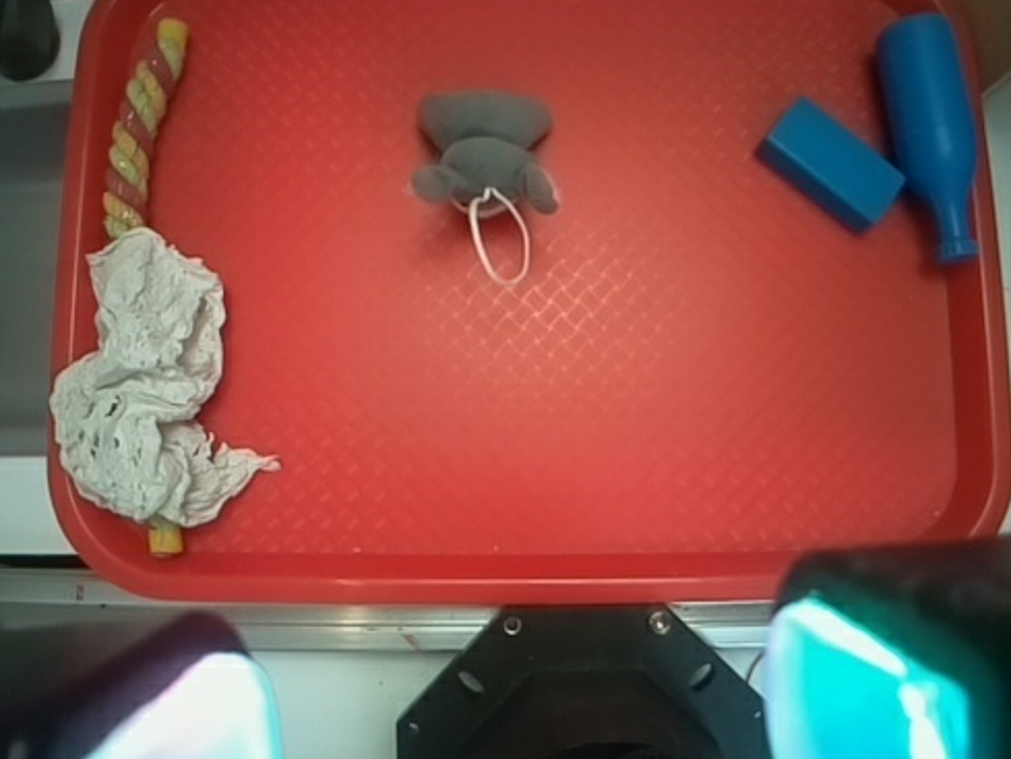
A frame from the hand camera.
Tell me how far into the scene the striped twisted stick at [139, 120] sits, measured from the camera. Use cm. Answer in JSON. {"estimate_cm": 30.7}
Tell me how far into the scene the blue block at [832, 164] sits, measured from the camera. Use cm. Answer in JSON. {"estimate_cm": 30.6}
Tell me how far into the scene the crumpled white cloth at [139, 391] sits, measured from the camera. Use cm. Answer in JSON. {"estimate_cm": 28.4}
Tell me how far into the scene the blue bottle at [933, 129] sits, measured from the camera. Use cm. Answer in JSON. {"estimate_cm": 29.5}
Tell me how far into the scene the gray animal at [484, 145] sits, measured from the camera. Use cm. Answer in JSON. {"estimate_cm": 29.2}
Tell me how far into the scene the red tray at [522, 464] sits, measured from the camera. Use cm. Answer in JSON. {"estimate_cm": 30.7}
